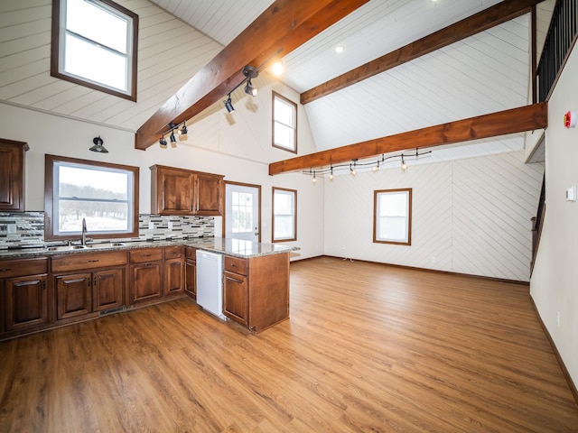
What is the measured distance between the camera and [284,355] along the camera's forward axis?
2.36 metres

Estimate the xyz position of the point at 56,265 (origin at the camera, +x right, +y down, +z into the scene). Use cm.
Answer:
(-278, 59, 283)

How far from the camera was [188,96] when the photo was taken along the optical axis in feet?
8.95

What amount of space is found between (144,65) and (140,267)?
330 cm

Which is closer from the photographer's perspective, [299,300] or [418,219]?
[299,300]

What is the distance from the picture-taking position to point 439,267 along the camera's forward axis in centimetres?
577

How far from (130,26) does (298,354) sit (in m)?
5.39

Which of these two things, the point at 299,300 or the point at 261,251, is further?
the point at 299,300

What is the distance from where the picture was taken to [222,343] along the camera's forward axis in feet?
8.50

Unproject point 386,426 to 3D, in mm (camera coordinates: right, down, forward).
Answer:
(642, 1388, 1567)

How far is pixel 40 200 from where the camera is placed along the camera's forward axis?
313cm

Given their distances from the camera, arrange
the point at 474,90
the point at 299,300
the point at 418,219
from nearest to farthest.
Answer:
the point at 299,300 < the point at 474,90 < the point at 418,219

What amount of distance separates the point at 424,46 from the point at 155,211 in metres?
5.67

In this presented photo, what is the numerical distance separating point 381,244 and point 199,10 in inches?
258

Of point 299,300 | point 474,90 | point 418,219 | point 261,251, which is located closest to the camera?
point 261,251

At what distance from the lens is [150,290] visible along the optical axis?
11.6 ft

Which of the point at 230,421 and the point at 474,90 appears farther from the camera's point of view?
the point at 474,90

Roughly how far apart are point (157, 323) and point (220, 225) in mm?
2363

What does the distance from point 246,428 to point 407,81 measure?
6204mm

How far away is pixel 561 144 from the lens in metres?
2.46

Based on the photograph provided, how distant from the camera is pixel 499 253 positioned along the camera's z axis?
504cm

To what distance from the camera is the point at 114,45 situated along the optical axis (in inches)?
146

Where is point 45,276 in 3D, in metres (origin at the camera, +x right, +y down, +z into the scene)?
(-2.85, 0.70, 2.77)
